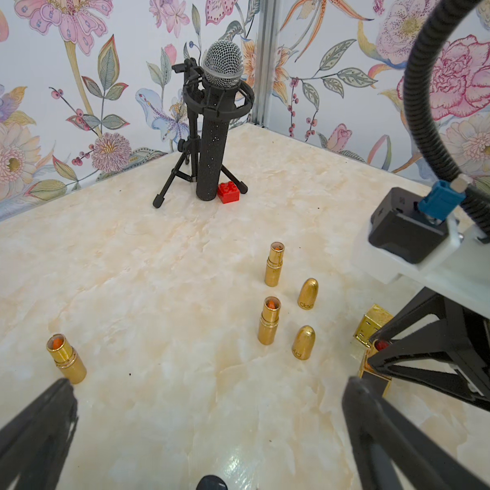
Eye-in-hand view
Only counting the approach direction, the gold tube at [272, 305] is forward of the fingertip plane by 16 centimetres.
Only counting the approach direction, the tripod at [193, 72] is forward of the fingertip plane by 40 centimetres.
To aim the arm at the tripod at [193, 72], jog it 2 centimetres left and 11 centimetres up.
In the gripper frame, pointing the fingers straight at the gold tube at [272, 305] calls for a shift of 6 centimetres right and 9 centimetres down.
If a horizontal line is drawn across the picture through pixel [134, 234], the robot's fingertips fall below it.
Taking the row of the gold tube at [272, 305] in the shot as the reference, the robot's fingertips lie below it.
